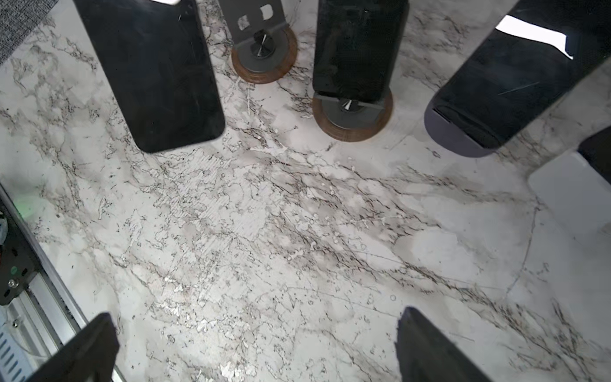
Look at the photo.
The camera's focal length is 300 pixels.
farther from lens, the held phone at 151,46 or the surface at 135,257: surface at 135,257
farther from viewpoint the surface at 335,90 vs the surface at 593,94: surface at 593,94
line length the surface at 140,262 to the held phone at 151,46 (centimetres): 28.1
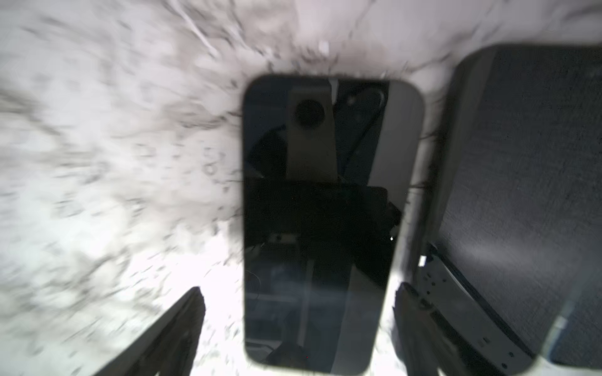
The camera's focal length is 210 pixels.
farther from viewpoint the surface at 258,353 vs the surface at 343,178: surface at 258,353
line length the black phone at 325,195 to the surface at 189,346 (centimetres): 8.0
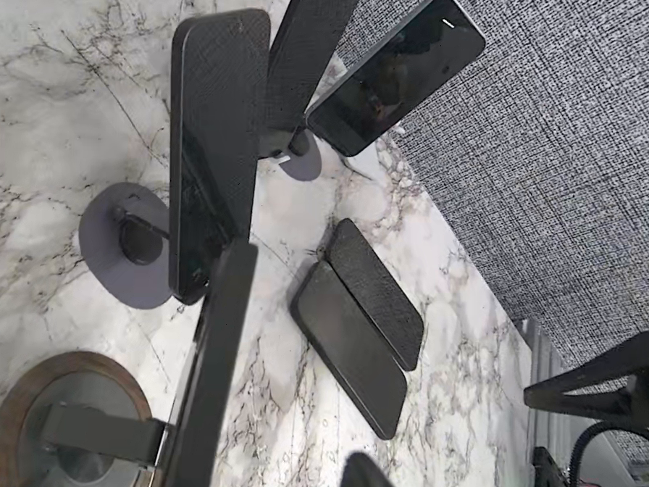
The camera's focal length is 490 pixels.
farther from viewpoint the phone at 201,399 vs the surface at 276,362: surface at 276,362
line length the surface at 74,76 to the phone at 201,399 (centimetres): 29.8
